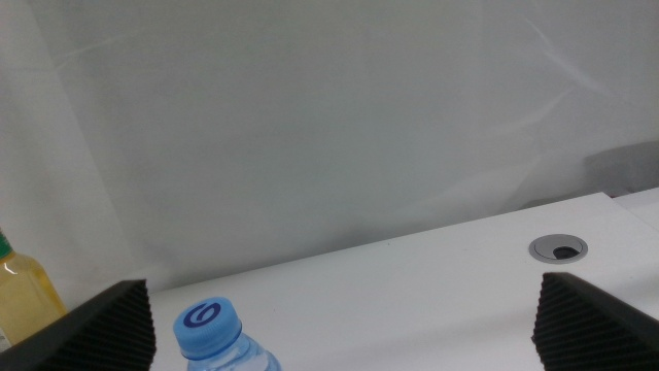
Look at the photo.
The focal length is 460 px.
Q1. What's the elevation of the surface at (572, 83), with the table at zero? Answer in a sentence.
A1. Its height is 13.0 cm.

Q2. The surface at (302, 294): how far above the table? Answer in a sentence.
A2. It's 0.0 cm up.

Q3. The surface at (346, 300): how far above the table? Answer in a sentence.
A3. Its height is 0.0 cm.

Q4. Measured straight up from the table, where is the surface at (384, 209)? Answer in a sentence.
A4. It's 3.3 cm up.

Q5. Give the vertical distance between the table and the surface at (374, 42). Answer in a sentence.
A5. Its height is 23.7 cm.

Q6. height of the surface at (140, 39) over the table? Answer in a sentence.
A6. It's 30.1 cm up.

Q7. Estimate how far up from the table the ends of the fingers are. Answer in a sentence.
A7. I'd estimate 20.8 cm.

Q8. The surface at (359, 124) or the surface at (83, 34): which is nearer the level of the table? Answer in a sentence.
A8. It's the surface at (359, 124).

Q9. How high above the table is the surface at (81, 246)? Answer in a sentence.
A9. Its height is 8.7 cm.

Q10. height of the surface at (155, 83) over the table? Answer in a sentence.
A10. Its height is 25.4 cm.

